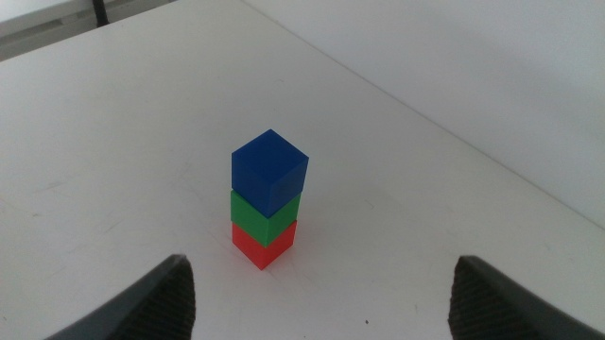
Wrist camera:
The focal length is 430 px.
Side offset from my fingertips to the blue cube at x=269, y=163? left: 3.7 cm
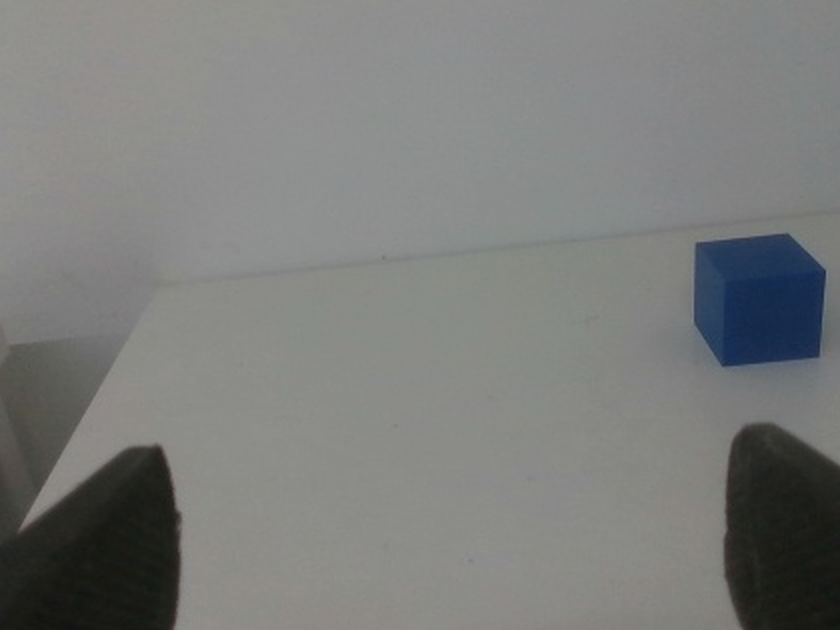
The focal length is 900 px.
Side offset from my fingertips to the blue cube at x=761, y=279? right: 16.3 cm
